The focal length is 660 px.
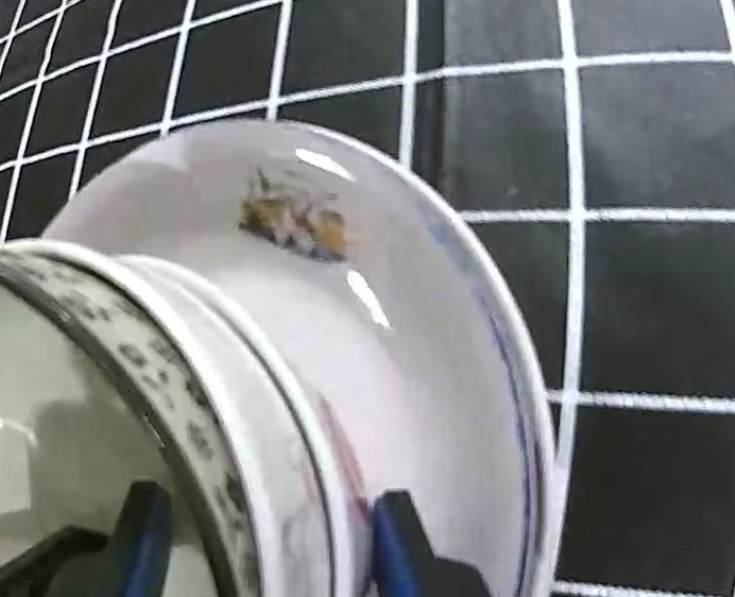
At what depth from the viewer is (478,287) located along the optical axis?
0.148 meters

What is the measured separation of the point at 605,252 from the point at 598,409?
39 mm

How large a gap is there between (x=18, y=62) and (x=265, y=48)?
180 millimetres

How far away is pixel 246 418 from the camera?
97 millimetres

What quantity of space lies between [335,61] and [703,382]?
0.149 metres

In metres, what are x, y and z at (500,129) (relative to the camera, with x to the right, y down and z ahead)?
(0.038, -0.047, 0.177)

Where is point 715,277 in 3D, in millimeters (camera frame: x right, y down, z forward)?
(86, -6, 144)

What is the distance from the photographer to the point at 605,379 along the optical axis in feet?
0.495

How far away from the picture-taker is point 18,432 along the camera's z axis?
143 millimetres

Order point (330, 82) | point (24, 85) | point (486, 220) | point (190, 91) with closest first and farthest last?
point (486, 220) < point (330, 82) < point (190, 91) < point (24, 85)

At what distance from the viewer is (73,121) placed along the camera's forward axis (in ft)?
0.872

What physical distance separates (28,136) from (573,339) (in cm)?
26.5

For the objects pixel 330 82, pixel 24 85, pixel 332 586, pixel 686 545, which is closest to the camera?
pixel 332 586

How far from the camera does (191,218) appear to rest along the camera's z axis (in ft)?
0.598

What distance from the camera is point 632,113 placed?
0.528ft

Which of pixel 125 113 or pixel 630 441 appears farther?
pixel 125 113

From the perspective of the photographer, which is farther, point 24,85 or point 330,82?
point 24,85

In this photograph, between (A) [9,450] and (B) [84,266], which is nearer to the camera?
(B) [84,266]

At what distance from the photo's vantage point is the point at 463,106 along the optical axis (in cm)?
18.3

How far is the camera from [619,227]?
0.515 feet

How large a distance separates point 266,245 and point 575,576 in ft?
0.390

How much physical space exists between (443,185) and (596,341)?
0.061 metres

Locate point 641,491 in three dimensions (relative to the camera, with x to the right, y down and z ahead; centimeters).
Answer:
(6.6, 4.4, 14.1)
